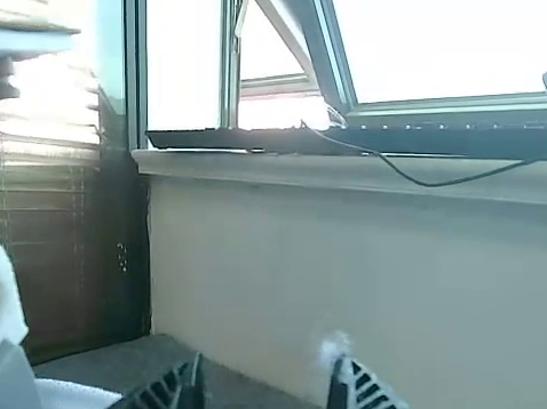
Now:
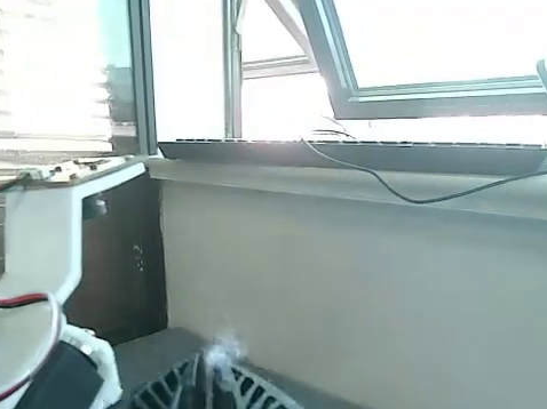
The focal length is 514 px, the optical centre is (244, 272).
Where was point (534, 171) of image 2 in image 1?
out of view
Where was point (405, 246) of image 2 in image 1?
[411, 243]
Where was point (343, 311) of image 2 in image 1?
[340, 316]
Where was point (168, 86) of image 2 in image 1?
[164, 80]
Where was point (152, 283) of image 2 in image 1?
[135, 287]
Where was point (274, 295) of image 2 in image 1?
[265, 300]
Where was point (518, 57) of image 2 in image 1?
[523, 72]
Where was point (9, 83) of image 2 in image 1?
out of view
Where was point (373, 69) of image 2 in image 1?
[374, 83]
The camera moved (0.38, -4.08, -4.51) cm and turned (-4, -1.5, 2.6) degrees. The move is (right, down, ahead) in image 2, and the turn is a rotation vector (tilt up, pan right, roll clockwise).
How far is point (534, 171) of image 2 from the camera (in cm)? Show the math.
Same point in image 1: out of view, so can't triangulate
Depth by eye ≈ 38.1 cm
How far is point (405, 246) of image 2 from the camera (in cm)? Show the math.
Same point in image 1: (411, 243)
Lens distortion: small
Corrected for the turn = (411, 243) rotated by (4, 1.5, -2.6) degrees = (425, 198)
Disparity in y = 198 - 246 = -48 px
Pixels from centre = 198 - 272 = -74 px
Depth = (focal length * move down - pixels from centre * move ahead) / disparity = (514 * (-4.08) - (-74) * (-4.51)) / (-48) = (-2097.12 - 333.74) / (-48) = -2430.86 / (-48) = 50.6 cm
